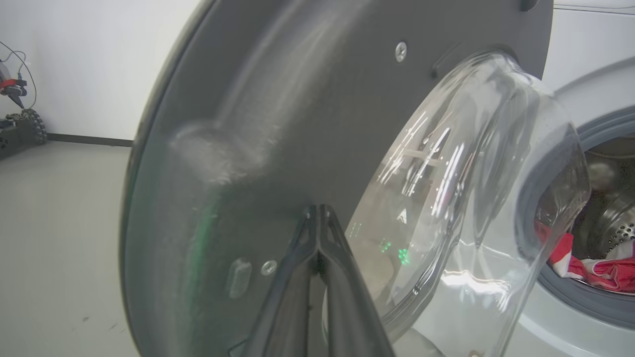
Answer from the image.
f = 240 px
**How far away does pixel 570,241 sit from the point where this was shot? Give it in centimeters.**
Approximately 42.7 cm

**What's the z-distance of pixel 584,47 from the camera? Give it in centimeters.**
Approximately 30.9 cm

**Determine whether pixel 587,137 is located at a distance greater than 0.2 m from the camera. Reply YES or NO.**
YES

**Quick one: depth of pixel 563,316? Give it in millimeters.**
Approximately 406 mm

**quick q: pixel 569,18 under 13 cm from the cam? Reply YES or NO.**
NO

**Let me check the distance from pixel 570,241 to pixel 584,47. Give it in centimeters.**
Approximately 33.1 cm

